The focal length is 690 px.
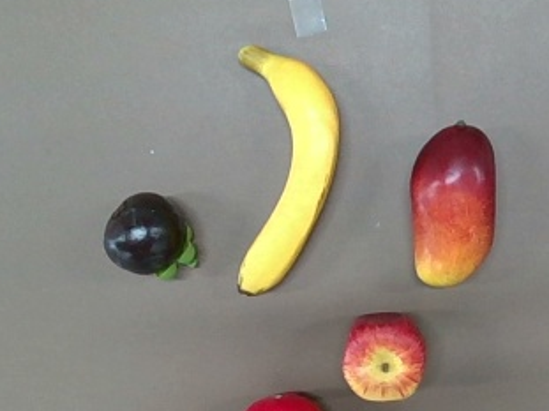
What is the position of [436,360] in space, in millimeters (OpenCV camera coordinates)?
(135, 129, 549)

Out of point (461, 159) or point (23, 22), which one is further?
point (23, 22)

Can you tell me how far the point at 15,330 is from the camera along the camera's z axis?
0.611 meters

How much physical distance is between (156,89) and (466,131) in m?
0.245

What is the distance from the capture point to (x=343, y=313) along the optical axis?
1.836 ft

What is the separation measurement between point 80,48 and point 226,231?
0.181 metres

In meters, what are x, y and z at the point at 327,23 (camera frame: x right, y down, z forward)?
(0.042, -0.138, 0.540)

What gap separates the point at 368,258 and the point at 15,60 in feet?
1.048

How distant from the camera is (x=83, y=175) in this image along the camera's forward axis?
58.5 centimetres

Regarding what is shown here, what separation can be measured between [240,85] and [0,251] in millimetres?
246

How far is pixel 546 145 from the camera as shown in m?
0.518

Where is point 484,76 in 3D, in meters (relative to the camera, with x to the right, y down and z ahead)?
(0.162, -0.099, 0.522)

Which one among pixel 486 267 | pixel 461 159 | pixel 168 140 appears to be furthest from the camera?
pixel 168 140

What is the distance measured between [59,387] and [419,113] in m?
0.384

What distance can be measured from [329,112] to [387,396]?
217mm

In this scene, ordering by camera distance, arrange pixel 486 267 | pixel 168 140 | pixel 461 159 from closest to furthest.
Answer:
pixel 461 159
pixel 486 267
pixel 168 140

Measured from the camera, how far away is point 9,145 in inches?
23.36

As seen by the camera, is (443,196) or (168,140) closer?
(443,196)

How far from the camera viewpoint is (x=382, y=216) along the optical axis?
54.7cm

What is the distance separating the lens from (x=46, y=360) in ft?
1.996

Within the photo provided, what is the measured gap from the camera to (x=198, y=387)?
0.588 metres

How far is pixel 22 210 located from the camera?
59.7 cm

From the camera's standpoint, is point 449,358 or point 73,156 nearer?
point 449,358
